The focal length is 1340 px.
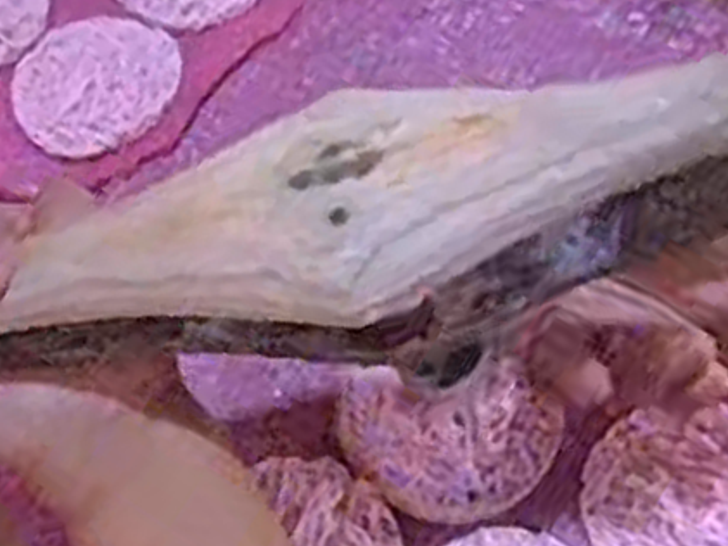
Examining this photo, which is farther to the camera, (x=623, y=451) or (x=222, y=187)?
(x=623, y=451)

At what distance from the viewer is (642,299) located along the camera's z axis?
46.5 cm

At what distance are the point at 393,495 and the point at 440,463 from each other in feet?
0.071

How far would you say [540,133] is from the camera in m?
0.356

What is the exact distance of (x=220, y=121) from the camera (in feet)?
1.931

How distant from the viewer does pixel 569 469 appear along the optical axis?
1.667 feet

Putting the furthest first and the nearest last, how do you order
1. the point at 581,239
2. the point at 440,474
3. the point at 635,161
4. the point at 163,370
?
the point at 440,474, the point at 163,370, the point at 581,239, the point at 635,161

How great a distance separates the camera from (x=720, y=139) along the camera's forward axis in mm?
350

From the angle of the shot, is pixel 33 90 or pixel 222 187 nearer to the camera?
pixel 222 187

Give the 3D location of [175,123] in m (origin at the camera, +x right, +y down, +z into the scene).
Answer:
(-0.084, -0.067, 0.590)

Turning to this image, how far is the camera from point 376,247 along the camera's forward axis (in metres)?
0.361

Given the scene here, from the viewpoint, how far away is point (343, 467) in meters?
0.509

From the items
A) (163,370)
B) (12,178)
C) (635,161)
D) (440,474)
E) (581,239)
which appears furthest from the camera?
(12,178)

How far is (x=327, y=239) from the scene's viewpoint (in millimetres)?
363

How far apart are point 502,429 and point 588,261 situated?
13.7cm

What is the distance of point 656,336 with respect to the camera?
455mm

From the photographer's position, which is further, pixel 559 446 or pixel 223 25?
pixel 223 25

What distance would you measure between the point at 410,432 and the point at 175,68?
0.676 feet

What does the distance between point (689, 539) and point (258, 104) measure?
0.258 m

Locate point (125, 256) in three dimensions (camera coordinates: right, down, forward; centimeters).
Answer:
(-6.9, -0.5, 38.2)

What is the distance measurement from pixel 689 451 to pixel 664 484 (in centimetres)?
1.7

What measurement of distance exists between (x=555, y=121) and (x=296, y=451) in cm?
20.7

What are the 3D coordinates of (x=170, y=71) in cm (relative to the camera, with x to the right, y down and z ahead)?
(-8.8, -9.2, 60.1)
